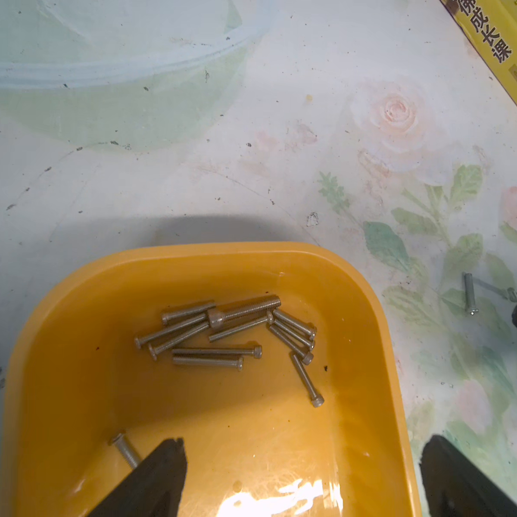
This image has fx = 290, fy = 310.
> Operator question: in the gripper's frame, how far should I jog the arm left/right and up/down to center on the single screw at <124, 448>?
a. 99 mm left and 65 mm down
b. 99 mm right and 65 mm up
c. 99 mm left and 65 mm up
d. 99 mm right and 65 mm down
a
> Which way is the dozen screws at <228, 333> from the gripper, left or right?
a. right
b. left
b
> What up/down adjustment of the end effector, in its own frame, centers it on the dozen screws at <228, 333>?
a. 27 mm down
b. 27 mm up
a
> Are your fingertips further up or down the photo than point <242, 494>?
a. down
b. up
b
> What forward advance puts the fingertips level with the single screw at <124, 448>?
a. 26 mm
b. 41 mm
b
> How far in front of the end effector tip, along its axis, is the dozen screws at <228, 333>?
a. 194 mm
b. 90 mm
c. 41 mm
b
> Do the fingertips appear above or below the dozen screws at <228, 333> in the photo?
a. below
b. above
a
